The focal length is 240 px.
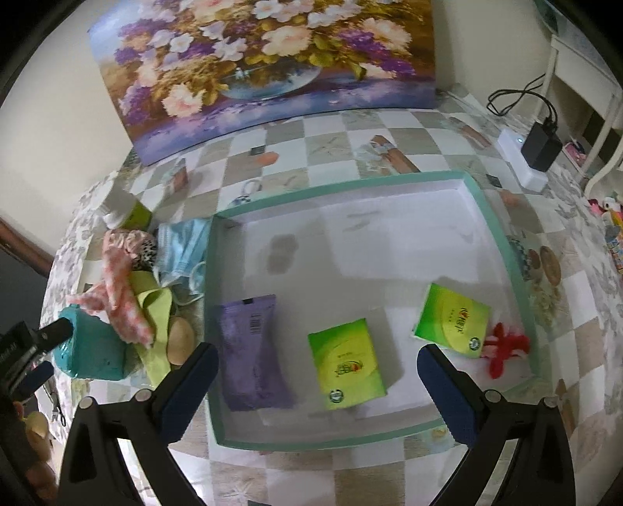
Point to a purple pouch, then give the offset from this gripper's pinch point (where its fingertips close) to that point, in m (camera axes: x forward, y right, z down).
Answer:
(253, 350), offset (0.050, -0.050, 0.024)

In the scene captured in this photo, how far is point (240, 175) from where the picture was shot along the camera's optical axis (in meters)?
0.299

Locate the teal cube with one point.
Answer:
(93, 350)

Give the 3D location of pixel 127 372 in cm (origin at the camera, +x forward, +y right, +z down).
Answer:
(21.4, -23.7, 12.4)

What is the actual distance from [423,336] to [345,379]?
0.067 meters

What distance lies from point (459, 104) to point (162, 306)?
586 millimetres

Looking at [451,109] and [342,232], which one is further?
[451,109]

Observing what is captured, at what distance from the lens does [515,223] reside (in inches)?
8.40

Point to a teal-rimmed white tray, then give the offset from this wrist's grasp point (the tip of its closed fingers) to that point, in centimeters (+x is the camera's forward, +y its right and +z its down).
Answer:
(499, 234), offset (5.6, 18.4, -7.6)

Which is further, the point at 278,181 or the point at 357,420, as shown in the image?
the point at 278,181

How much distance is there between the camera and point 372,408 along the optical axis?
0.562 feet

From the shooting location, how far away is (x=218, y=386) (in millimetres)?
181

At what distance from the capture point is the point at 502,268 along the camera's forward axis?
0.615 ft

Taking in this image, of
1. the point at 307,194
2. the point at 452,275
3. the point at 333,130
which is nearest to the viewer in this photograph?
the point at 452,275

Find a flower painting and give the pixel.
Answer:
[264,66]

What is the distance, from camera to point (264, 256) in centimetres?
24.0

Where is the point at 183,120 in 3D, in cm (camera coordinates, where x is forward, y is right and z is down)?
(31.8, -23.9, -28.0)

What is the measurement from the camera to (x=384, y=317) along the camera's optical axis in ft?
0.652

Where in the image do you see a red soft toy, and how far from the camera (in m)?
(504, 346), 0.150 m

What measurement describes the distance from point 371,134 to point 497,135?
0.247 meters

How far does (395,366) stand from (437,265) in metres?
0.102

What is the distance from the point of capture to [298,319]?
0.210 metres
